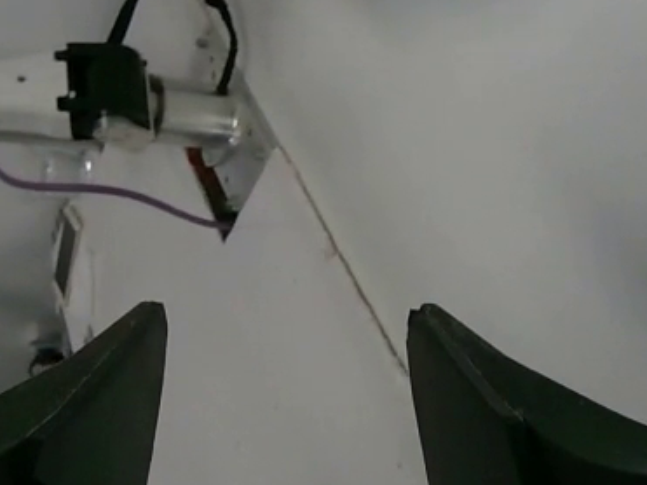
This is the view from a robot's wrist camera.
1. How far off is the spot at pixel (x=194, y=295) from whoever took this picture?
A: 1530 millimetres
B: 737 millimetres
B
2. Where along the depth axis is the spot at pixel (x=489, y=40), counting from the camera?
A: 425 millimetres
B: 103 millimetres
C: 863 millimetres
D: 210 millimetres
A
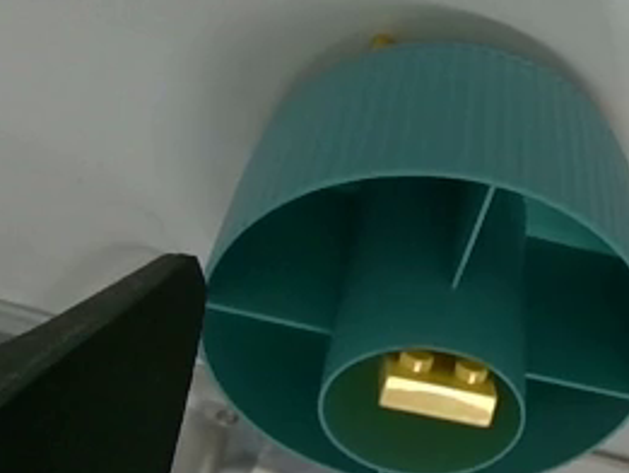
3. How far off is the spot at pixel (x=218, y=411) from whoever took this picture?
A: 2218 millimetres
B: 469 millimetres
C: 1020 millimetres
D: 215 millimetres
B
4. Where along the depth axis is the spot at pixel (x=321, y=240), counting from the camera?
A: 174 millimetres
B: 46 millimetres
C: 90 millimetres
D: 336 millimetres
D
